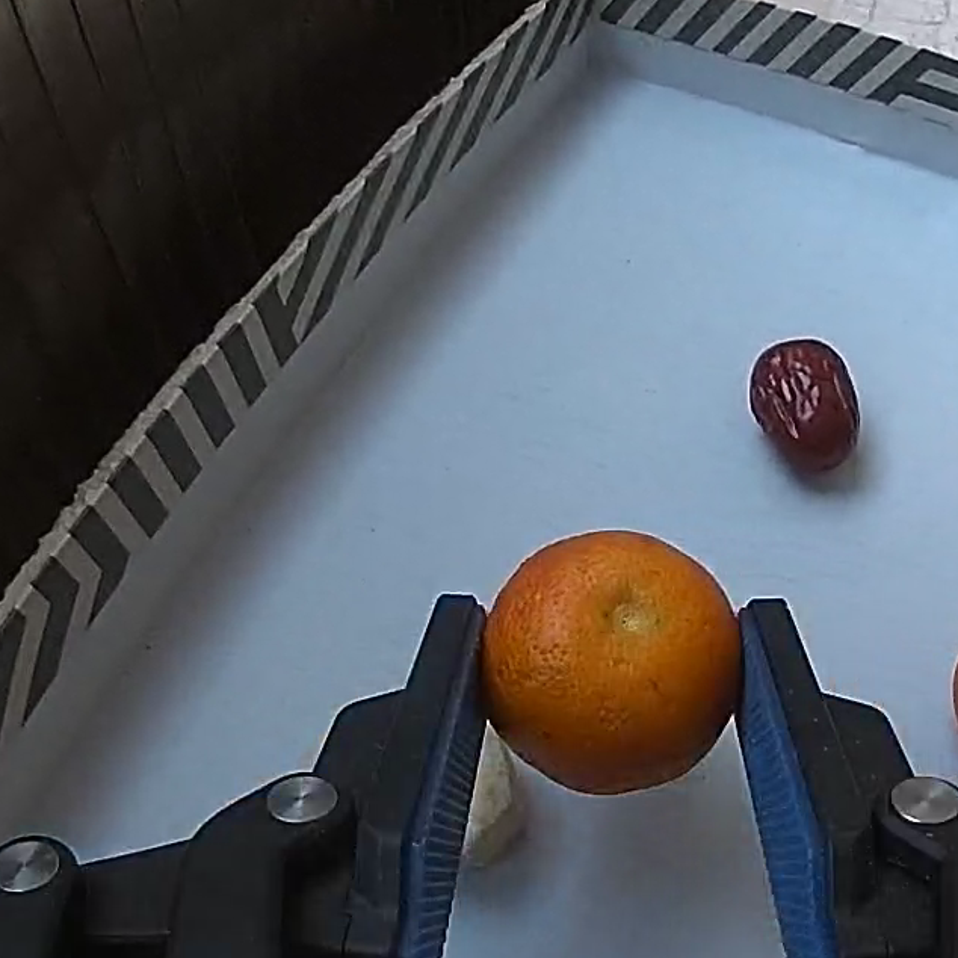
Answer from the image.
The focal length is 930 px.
Input: Turn the picture a quarter turn counterclockwise: would the red date be above or below the orange mandarin near 612,661?
Output: Above.
Input: Which side of the photo, bottom or top, should a crop start from so that the orange mandarin near 612,661 disappears before the red date?
Output: Bottom.
Input: Reading the image from left to right, which do you come to first, the red date or the orange mandarin near 612,661?
Output: The orange mandarin.
Input: Suppose the orange mandarin near 612,661 and the red date were aligned directly in front of the lens, one behind the other. Which would hide the other, the orange mandarin near 612,661 or the red date?
Output: The orange mandarin.
Input: When a scanner sweeps this picture from top to bottom, does it reach the orange mandarin near 612,661 later than the red date?
Output: Yes.
